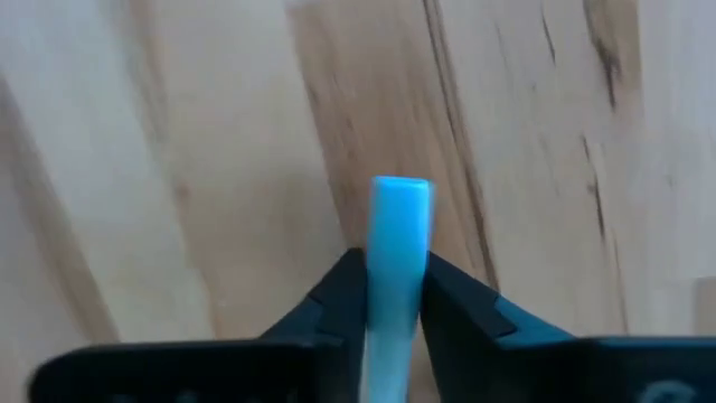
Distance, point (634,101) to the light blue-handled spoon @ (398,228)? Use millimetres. Close to 73 mm.
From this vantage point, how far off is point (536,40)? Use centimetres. 9.5 cm or so.
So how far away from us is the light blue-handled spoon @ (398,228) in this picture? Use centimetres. Looks like 8.5 cm.
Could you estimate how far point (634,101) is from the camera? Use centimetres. 9.6 cm from the camera.
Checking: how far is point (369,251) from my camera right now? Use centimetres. The camera is 8.9 cm from point (369,251).
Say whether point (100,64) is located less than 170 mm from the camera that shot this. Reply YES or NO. YES.
